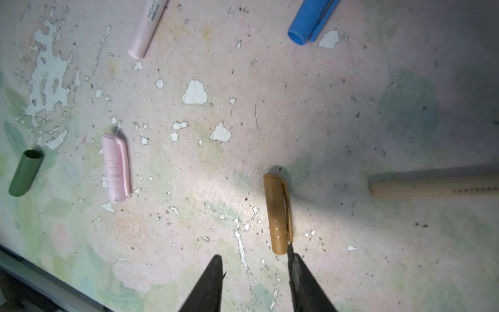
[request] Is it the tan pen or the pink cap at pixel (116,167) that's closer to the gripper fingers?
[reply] tan pen
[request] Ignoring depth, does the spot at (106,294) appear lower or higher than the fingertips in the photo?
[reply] Lower
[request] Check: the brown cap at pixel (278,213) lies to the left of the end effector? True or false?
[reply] False
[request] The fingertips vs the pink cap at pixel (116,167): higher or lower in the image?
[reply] Lower
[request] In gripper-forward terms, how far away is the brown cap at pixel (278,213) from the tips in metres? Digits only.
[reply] 0.039
